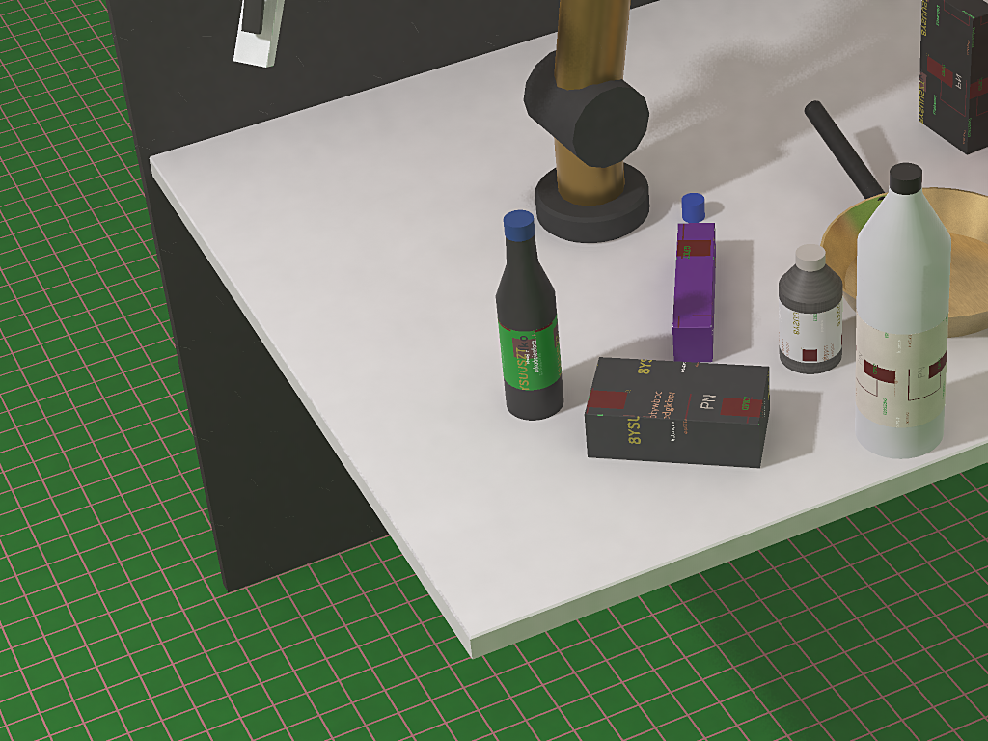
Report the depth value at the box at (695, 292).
It's about 2.61 meters away.
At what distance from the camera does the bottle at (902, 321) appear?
Depth: 2.34 meters.
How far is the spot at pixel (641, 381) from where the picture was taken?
Around 2.48 meters.
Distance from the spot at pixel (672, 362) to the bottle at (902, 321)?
It comes to 0.27 meters.
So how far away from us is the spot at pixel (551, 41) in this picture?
About 3.13 meters from the camera.
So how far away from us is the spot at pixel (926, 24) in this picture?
Roughly 2.83 meters from the viewpoint.
